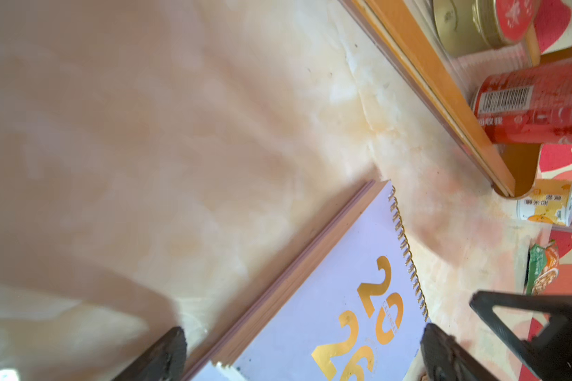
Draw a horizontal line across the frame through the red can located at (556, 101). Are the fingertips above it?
No.

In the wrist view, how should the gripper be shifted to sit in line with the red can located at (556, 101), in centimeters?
Right: 20.6 cm; up: 7.2 cm.

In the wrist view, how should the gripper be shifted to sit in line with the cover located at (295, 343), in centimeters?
Left: 0.2 cm; down: 2.6 cm.

